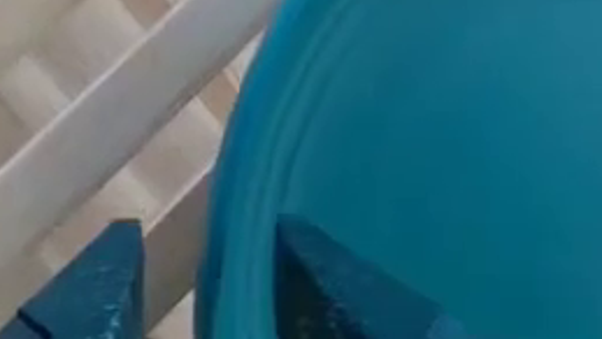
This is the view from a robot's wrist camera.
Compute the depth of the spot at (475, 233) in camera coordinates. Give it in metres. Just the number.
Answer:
0.179
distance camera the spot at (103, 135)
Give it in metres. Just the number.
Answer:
0.134
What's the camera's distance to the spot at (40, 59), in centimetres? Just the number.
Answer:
28.7
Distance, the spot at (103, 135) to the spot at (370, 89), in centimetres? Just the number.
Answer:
5.4
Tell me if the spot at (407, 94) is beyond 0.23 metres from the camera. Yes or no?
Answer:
No.
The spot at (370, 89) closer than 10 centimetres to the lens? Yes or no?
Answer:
No.
